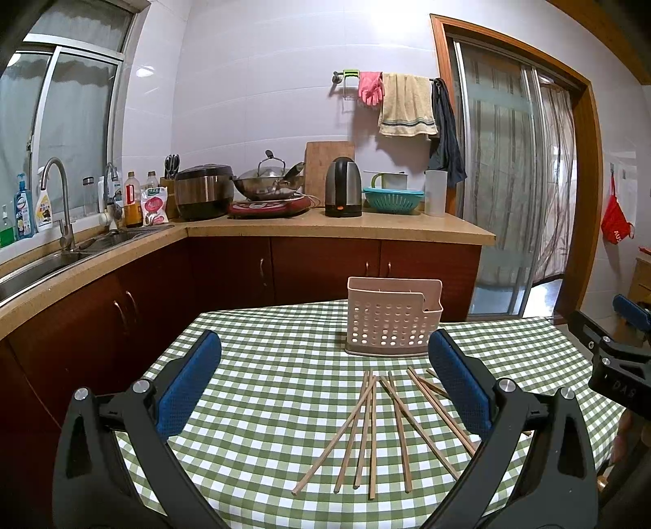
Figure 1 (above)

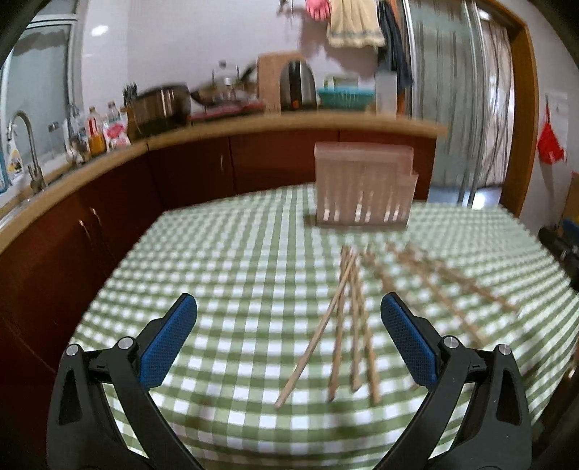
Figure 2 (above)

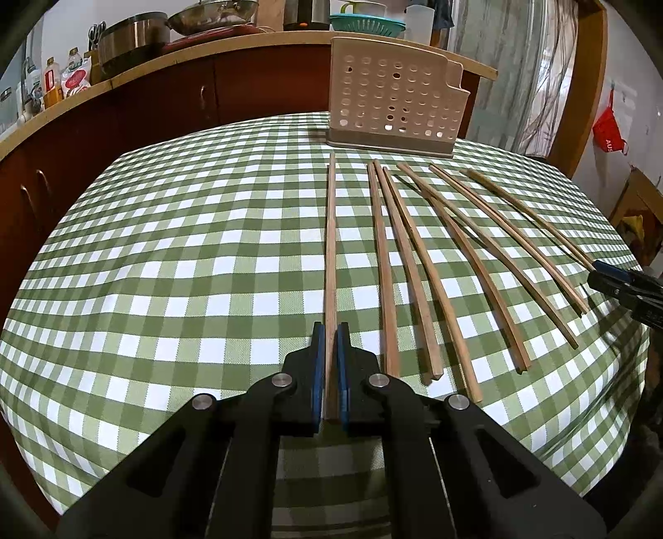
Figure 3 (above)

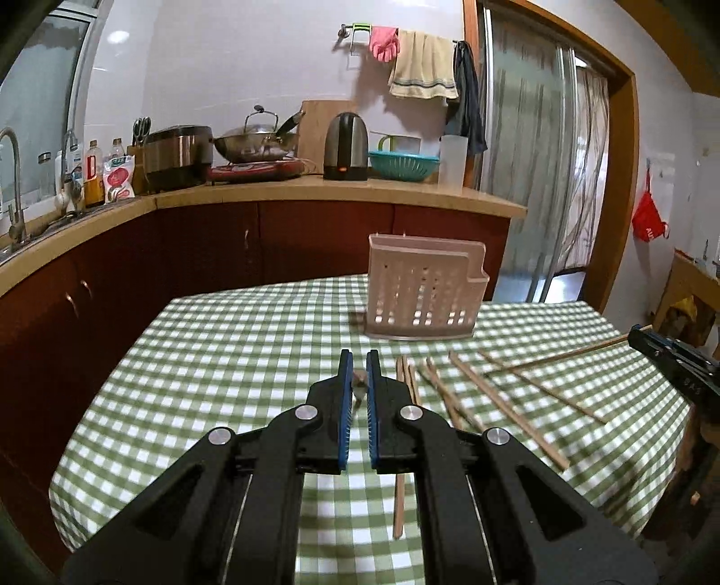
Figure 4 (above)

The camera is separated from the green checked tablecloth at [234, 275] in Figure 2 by 330 mm.
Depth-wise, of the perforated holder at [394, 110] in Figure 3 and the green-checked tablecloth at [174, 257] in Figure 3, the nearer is the green-checked tablecloth.
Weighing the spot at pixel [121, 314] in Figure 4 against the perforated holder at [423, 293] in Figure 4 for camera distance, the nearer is the perforated holder at [423, 293] in Figure 4.
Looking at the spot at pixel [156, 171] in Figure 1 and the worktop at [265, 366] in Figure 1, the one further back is the spot at pixel [156, 171] in Figure 1.
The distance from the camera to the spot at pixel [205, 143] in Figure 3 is 317 mm.
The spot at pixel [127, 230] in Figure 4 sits 546 mm from the camera.
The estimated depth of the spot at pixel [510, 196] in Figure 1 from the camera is 1371 mm.
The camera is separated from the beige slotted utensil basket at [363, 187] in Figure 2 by 353 mm.
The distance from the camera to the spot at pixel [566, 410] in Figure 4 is 275 mm.
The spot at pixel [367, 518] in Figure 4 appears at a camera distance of 178 mm.
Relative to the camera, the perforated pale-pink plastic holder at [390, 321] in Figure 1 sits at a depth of 443 mm.
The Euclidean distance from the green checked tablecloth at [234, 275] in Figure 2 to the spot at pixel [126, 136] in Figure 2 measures 997 mm.
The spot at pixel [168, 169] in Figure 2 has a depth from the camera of 757 mm.
